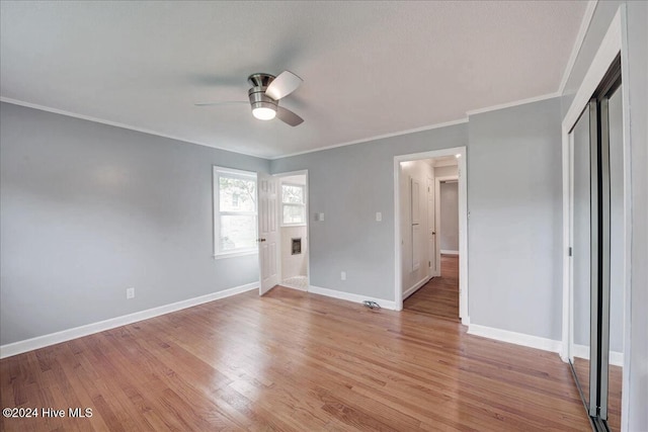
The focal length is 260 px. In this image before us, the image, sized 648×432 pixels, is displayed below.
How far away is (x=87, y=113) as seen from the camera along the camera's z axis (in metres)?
2.81

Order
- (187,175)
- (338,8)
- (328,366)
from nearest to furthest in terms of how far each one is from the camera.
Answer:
1. (338,8)
2. (328,366)
3. (187,175)

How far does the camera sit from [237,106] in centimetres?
262

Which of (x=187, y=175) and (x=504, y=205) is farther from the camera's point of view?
(x=187, y=175)

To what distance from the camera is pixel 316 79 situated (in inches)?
83.0

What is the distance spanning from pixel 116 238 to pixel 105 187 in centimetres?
61

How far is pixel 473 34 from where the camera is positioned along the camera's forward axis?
160 cm

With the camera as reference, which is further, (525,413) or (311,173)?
(311,173)

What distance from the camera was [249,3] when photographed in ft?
4.44

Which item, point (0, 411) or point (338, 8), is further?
point (0, 411)

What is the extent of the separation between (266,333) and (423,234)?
330cm

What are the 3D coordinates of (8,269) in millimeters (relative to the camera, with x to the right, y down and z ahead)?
(-2980, 507, 2461)

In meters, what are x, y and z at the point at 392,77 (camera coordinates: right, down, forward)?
(0.55, -1.11, 2.09)

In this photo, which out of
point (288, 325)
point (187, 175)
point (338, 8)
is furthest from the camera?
point (187, 175)

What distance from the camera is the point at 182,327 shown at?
3104 mm

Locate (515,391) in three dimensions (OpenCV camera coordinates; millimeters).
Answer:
(1407, 1284, 1909)

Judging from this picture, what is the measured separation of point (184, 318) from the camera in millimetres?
3391

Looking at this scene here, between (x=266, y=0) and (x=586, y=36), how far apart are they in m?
1.83

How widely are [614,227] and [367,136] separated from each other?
2.75 m

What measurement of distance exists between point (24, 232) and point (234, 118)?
232cm

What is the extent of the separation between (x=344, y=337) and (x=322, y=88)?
2.48 meters

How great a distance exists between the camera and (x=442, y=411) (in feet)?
5.64

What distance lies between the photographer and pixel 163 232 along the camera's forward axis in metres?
3.56
